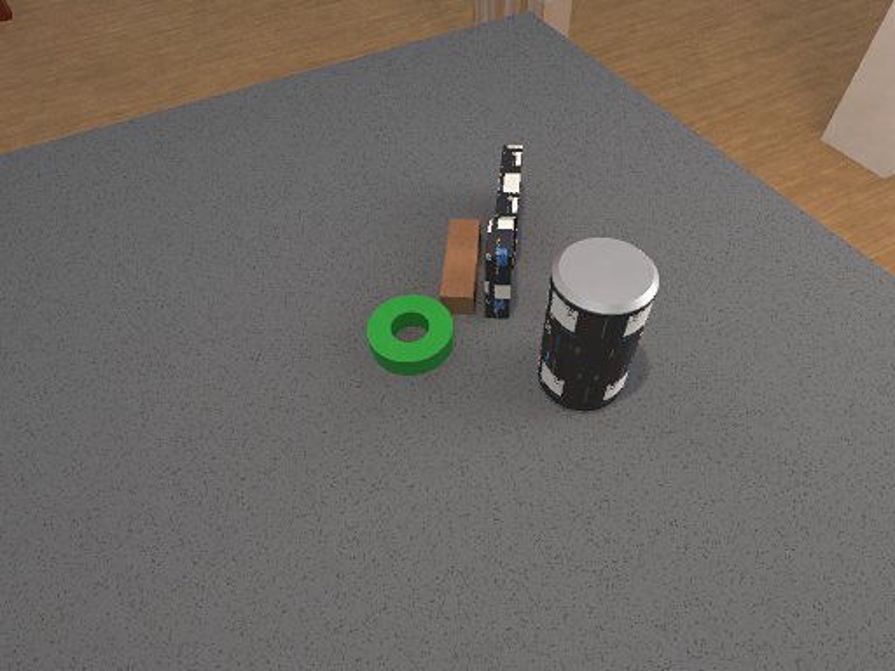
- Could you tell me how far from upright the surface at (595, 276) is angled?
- ~90°.
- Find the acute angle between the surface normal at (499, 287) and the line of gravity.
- ~90°.
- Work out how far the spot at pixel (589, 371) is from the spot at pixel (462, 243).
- ~18.9 cm.
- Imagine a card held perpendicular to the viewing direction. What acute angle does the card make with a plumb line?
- ~52°.
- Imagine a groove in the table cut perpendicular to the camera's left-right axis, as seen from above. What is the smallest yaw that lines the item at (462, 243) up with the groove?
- ~9°.
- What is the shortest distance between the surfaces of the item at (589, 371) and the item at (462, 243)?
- ~7.3 cm.
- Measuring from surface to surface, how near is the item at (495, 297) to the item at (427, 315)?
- ~3.1 cm.
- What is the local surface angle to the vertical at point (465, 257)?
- ~90°.
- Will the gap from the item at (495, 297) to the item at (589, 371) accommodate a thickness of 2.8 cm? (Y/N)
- Y.
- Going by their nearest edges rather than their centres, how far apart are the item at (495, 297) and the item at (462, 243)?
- ~1.0 cm.
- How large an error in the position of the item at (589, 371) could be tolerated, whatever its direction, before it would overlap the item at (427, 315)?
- ~7.2 cm.
